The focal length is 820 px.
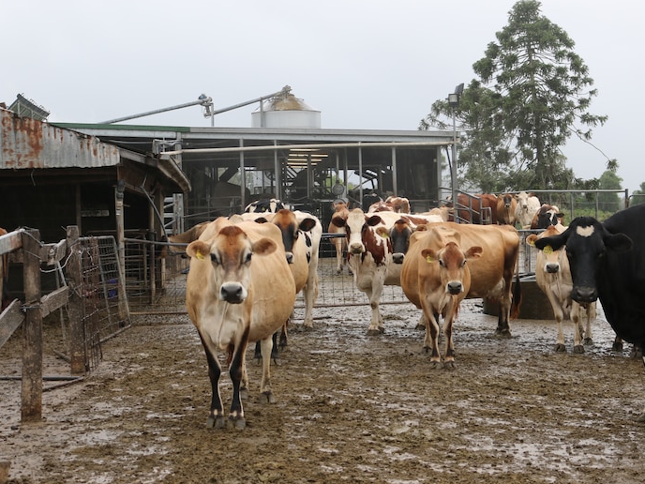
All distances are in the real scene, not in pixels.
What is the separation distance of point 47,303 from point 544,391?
4623 mm

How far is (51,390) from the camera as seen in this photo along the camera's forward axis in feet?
25.9

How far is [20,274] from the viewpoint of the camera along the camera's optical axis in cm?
1573

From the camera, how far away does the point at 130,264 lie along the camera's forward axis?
15936mm

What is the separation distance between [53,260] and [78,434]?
158cm

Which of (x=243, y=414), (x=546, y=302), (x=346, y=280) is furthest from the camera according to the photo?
(x=346, y=280)

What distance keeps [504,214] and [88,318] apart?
17984 mm

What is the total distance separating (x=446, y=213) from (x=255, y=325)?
13.1m

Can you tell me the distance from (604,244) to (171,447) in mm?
3863

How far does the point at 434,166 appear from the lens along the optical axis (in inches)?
1156

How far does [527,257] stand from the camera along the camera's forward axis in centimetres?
1643

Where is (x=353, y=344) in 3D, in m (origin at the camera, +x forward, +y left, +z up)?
(11.04, -0.42, -1.38)

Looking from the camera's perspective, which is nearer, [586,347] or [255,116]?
[586,347]

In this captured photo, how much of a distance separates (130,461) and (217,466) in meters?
0.64

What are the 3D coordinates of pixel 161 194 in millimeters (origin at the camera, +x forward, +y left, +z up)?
(19685, 3852, 1136)

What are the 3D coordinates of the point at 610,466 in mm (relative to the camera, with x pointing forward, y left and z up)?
(5359, -1896, -1476)

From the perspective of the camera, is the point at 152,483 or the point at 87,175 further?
the point at 87,175

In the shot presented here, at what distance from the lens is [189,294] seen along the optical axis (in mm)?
6970

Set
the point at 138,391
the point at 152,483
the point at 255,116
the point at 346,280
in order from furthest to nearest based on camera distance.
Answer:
1. the point at 255,116
2. the point at 346,280
3. the point at 138,391
4. the point at 152,483

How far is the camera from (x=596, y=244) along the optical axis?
682 cm

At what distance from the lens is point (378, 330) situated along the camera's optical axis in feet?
39.6

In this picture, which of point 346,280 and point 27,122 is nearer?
point 27,122

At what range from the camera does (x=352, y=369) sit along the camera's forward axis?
9.18m
